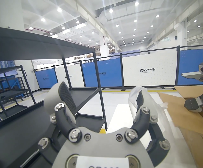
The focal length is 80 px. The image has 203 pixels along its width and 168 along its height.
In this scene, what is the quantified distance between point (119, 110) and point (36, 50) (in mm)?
616

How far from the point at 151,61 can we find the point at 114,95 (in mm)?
1432

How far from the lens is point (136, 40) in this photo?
5.389 metres

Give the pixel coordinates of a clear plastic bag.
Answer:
(134, 92)

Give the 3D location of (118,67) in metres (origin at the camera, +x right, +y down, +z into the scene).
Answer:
(0.488, -0.542, 2.410)

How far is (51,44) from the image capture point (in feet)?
1.002

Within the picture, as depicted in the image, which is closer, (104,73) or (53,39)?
(53,39)

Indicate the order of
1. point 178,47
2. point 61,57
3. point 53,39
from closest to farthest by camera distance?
point 53,39, point 61,57, point 178,47

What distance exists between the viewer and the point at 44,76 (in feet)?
11.131

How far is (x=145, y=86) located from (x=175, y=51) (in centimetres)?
120.0

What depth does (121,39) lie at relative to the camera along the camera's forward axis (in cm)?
561.4

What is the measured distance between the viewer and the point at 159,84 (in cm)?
218.3

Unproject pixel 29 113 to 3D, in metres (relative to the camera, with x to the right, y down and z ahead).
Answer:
(-0.444, 0.178, 0.428)

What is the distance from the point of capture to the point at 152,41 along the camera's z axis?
5207 millimetres

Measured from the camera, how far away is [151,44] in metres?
5.265

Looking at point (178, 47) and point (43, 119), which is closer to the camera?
point (43, 119)

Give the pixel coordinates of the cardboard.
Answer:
(174, 105)

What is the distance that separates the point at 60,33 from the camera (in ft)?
13.765

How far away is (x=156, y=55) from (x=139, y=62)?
18.55 inches
